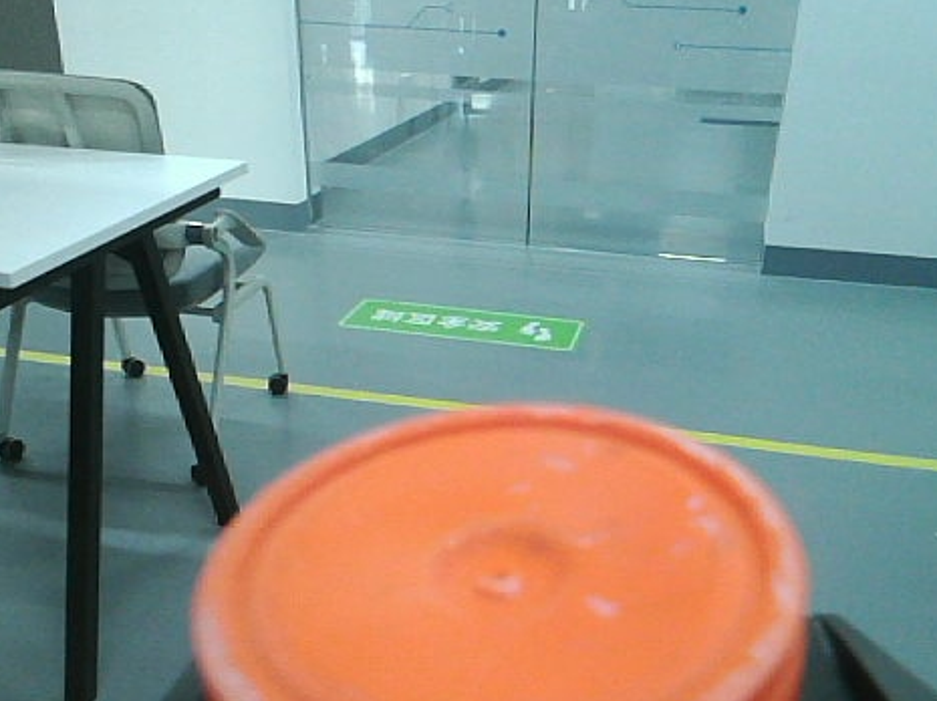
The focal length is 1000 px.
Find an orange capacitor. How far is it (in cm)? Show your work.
Position in the image: (498, 571)
Edges: (200, 667), (802, 667)
Size in the image = 802 - 200 = 602 px
Physical size ≈ 4.4 cm
Distance from the camera = focal length * physical size / size in the image = 1000 * 4.4 / 602 = 7.3 cm
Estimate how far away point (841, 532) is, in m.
2.134
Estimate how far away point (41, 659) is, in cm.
170.3
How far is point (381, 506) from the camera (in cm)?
8.3
